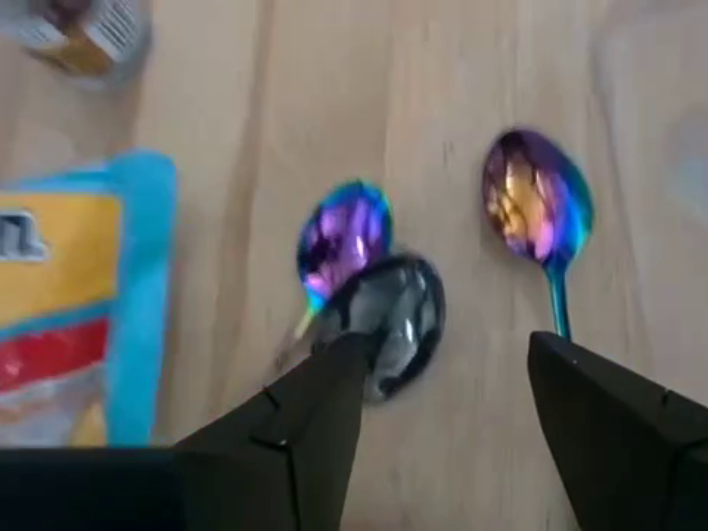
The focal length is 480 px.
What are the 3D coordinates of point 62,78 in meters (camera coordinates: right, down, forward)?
(-0.110, -0.071, 0.191)

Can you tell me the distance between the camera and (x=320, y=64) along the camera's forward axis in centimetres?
18.2

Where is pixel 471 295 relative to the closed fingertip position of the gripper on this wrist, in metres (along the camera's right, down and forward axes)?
(0.020, -0.008, 0.055)

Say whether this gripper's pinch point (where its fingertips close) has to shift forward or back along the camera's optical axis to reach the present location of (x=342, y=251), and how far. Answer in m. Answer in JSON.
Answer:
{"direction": "forward", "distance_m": 0.045}

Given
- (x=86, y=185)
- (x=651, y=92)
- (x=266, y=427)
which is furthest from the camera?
(x=651, y=92)

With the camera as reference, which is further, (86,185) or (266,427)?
(86,185)

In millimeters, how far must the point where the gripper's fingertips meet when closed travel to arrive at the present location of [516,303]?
64

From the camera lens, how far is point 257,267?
172mm

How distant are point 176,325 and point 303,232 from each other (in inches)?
2.19

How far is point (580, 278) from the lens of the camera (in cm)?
15.9

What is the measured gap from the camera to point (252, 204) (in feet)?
0.58

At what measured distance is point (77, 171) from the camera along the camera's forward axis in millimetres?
145

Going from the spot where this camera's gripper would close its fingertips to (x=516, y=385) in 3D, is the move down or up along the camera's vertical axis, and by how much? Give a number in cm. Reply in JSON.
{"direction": "down", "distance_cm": 2.2}

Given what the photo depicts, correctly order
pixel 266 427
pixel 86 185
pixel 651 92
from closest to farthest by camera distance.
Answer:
pixel 266 427
pixel 86 185
pixel 651 92

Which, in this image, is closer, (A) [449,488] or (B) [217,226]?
(A) [449,488]

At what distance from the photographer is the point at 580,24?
173 millimetres

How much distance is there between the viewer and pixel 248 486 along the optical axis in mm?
47

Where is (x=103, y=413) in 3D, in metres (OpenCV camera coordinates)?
(-0.073, 0.043, 0.145)

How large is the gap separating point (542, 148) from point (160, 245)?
12.7cm

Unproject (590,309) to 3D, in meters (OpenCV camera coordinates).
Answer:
(0.082, 0.015, 0.157)

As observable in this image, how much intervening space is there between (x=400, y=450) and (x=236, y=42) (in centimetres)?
16.2

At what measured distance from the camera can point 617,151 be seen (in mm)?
164

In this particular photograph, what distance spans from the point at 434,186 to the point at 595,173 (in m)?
0.06

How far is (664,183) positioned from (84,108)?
218 mm

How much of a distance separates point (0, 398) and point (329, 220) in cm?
10.3

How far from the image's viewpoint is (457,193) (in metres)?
0.17

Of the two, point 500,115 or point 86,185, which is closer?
point 86,185
